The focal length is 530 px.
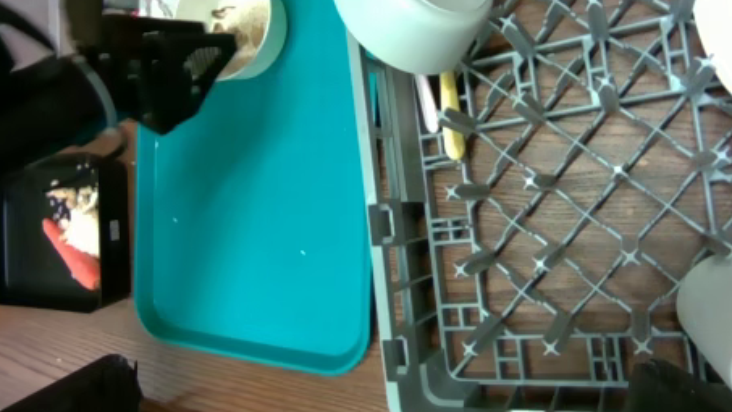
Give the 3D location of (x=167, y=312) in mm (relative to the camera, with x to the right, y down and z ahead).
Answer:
(-225, 121, 604)

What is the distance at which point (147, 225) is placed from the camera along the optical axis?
610 millimetres

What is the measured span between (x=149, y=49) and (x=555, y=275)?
1.126ft

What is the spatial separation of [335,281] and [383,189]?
0.15 metres

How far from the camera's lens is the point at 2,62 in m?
0.32

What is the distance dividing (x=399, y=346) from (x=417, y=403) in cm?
4.3

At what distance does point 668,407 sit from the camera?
0.08m

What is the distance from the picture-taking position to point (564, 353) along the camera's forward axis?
1.303 feet

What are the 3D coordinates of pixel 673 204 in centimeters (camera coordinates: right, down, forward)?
(21.6, -0.1, 36.1)

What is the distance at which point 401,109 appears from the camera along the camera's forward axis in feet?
1.37

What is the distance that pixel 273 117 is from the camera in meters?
0.53

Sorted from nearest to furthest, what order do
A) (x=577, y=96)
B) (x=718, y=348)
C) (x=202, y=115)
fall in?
(x=718, y=348) < (x=577, y=96) < (x=202, y=115)

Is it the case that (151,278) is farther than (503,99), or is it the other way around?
(151,278)

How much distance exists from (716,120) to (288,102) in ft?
1.19

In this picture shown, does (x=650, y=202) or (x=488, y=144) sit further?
(x=488, y=144)

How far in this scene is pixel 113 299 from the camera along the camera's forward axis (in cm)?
62.2

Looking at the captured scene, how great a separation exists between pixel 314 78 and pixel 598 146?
26.6 cm

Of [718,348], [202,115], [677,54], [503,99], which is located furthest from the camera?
[202,115]

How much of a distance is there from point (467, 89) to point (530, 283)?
16.2 cm

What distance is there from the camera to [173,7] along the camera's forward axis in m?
0.53

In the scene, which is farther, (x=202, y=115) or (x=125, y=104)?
(x=202, y=115)

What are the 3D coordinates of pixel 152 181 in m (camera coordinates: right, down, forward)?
(-0.245, -0.028, 0.611)

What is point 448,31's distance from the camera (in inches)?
13.40
